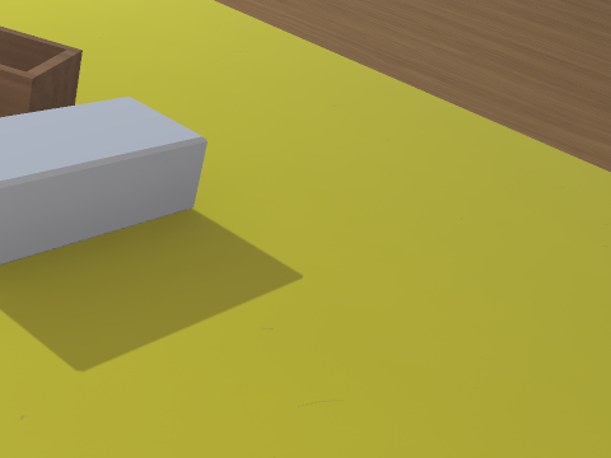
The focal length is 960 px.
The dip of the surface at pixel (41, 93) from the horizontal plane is 90 degrees.
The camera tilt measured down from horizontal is 25 degrees.
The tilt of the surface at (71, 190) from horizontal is 90 degrees.
